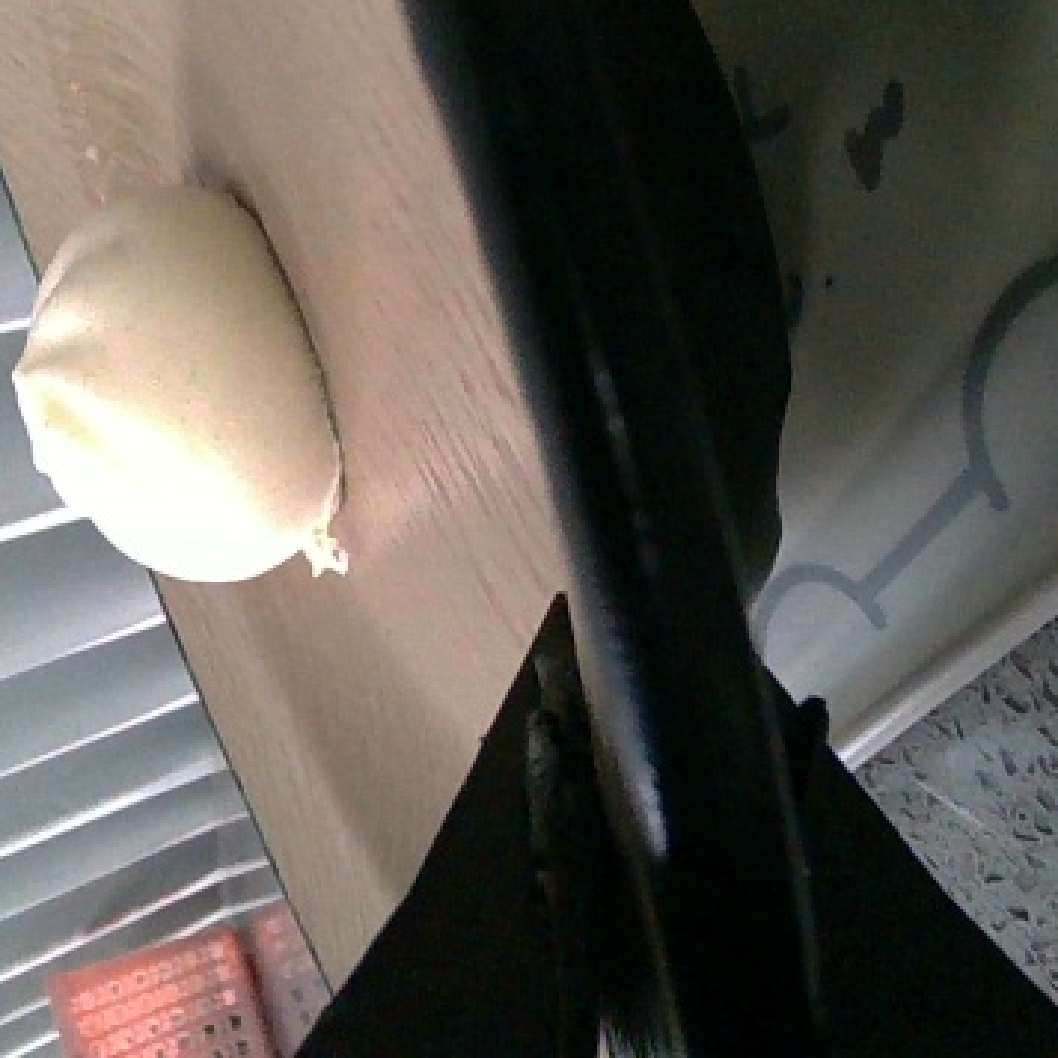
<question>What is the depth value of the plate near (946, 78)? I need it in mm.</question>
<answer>97 mm.</answer>
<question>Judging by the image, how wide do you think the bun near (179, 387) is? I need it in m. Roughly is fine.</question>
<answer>0.04 m.</answer>
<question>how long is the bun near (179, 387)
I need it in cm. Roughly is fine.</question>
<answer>6 cm.</answer>
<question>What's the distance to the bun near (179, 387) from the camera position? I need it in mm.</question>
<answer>164 mm.</answer>
